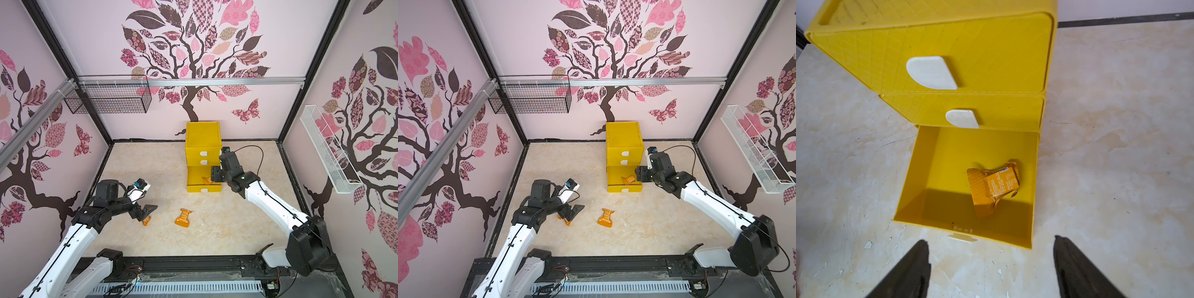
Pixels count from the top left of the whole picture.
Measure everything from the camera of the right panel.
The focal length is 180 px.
<question>ok so the point at (1148, 253) and the point at (837, 276), which one is further away from the camera in this shot
(A) the point at (1148, 253)
(B) the point at (837, 276)</question>
<answer>(B) the point at (837, 276)</answer>
<question>ok so the point at (997, 126) and the point at (1008, 172), which one is further away from the camera in this shot
(A) the point at (997, 126)
(B) the point at (1008, 172)</question>
<answer>(B) the point at (1008, 172)</answer>
<question>depth of the bottom drawer at (913, 168)
(A) 279mm
(B) 86mm
(C) 155mm</question>
<answer>(A) 279mm</answer>
<question>i need the depth for the point at (998, 256)
(A) 266mm
(B) 414mm
(C) 171mm</question>
<answer>(A) 266mm</answer>
<question>Let me know the depth of the point at (1067, 221).
(A) 266mm
(B) 123mm</question>
<answer>(A) 266mm</answer>
<question>Estimate the camera's range to the point at (1184, 85).
(A) 301mm
(B) 478mm</question>
<answer>(A) 301mm</answer>
